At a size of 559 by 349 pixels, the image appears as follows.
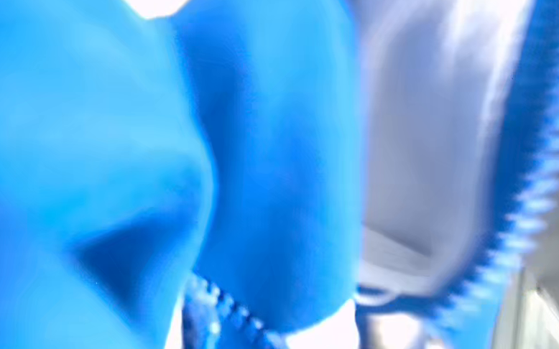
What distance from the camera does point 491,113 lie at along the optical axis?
0.346 ft

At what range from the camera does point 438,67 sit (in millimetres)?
104

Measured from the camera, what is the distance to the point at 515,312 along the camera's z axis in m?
0.684

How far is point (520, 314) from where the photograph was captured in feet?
2.273

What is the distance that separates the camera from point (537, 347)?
687 mm

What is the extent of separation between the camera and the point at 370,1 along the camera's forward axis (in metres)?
0.101
